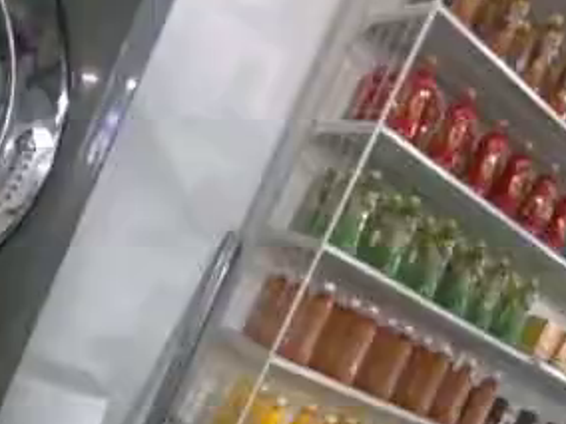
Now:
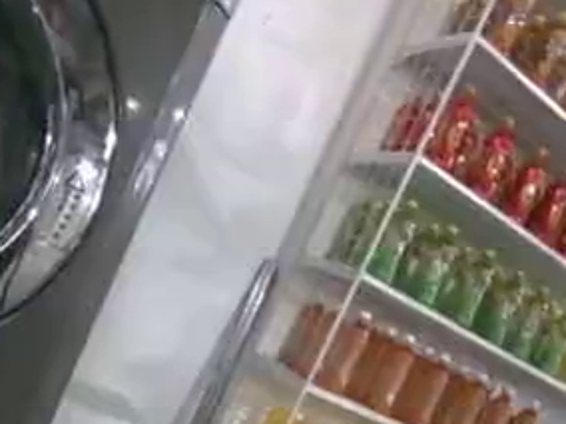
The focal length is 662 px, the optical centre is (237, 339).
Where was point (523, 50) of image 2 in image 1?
[484, 21]
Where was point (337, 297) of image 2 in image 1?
[301, 269]
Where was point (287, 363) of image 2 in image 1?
[252, 335]
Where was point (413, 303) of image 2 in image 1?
[376, 274]
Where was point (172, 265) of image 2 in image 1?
[134, 237]
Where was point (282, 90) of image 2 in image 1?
[244, 59]
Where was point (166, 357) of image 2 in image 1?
[130, 330]
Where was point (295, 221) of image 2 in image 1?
[259, 193]
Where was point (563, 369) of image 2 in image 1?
[523, 339]
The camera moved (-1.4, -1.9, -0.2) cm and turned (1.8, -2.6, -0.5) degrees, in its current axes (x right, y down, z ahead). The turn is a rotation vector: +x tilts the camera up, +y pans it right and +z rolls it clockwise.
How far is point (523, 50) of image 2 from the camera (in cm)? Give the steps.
In image 1: (484, 21)
Lens distortion: small
Without the rotation = (484, 21) rotated by (-1.8, 2.6, 0.5) degrees = (518, 43)
Parallax in y = 43 - 50 = -7 px, too small to triangulate
Estimated depth ≈ 156.3 cm
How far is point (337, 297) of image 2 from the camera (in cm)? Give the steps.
In image 1: (301, 269)
Lens distortion: small
Without the rotation = (301, 269) rotated by (-1.8, 2.6, 0.5) degrees = (332, 290)
Parallax in y = 290 - 297 = -7 px, too small to triangulate
Estimated depth ≈ 163.1 cm
